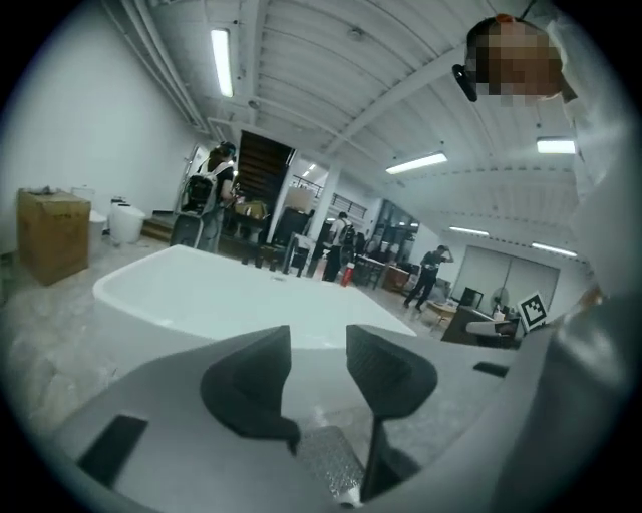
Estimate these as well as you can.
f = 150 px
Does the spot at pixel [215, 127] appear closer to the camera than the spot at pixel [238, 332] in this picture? no
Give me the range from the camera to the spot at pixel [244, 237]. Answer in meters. Roughly 3.0 meters from the viewpoint.
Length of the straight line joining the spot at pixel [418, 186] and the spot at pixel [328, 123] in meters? Around 2.5 meters, point to point.
